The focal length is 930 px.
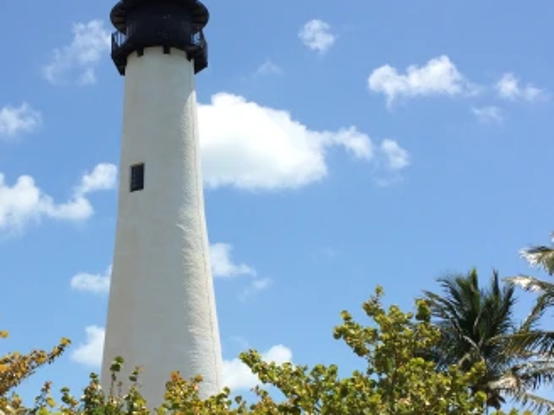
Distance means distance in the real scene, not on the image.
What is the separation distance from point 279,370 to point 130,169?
1331cm

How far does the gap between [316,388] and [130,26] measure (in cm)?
1691

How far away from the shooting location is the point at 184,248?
77.1 feet

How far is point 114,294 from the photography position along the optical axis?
76.9 feet

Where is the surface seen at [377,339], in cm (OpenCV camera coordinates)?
(122, 163, 1155)

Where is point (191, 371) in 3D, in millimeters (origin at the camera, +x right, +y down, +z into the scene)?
(-2066, 3997, 22356)

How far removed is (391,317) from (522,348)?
414 inches

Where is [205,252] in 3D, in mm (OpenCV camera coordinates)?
(-1859, 1158, 24014)

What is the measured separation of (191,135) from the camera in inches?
983

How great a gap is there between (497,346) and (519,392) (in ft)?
8.06

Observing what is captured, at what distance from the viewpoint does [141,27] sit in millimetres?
25900

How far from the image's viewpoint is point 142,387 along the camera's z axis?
22079 mm

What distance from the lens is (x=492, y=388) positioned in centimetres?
2265

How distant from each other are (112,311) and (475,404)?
13.9 m

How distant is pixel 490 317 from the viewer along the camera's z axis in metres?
25.7

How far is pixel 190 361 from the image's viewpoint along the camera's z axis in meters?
22.5

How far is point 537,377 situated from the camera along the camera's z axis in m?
21.3
